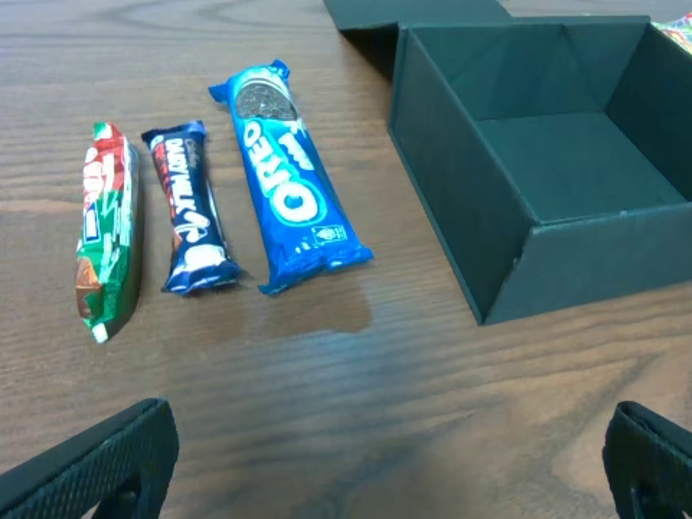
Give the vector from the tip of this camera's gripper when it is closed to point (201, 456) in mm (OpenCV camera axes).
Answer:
(-68, 50, 109)

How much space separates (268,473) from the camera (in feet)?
0.66

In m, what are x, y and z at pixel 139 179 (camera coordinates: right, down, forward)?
(-0.121, -0.047, 0.287)

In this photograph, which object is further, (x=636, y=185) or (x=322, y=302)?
(x=636, y=185)

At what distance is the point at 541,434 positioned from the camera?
212 millimetres

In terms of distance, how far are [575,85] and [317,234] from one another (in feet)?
0.84

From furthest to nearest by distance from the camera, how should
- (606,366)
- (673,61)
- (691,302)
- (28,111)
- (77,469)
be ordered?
(28,111)
(673,61)
(691,302)
(606,366)
(77,469)

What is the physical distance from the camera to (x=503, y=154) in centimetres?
33.8

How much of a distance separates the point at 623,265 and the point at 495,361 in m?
0.08

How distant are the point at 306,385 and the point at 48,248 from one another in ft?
0.54

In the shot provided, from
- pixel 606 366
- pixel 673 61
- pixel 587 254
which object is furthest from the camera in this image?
pixel 673 61

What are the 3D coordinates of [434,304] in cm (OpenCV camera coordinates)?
(4.9, 2.5, 25.6)

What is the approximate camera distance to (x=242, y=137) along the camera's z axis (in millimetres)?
289

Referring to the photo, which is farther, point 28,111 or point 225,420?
point 28,111

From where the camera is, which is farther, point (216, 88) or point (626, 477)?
point (216, 88)

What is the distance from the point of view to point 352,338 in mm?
242

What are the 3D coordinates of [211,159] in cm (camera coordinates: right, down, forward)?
(-9.0, -6.7, 32.4)

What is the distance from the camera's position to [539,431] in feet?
0.70

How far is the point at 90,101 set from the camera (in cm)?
35.8

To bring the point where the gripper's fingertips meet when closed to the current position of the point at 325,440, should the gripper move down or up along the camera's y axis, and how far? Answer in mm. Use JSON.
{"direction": "down", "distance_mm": 46}

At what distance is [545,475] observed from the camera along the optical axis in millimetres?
201

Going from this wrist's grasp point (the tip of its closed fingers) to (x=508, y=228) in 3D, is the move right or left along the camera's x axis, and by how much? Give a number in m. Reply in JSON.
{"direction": "right", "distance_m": 0.066}

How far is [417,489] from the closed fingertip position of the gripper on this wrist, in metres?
0.12

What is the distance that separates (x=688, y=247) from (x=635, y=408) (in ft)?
0.64

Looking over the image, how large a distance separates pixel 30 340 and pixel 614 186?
0.37 m

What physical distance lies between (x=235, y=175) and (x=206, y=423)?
0.16 meters

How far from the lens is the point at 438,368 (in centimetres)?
23.2
